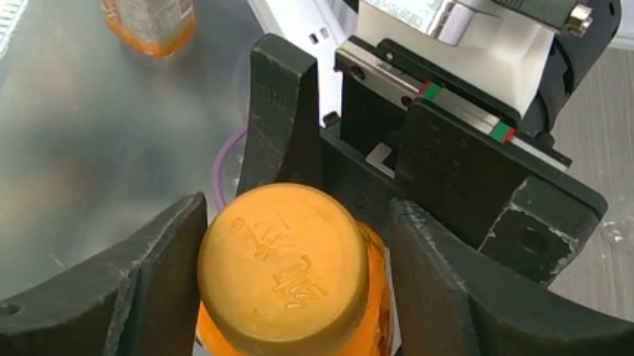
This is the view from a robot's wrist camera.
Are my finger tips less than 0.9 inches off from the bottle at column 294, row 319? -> no
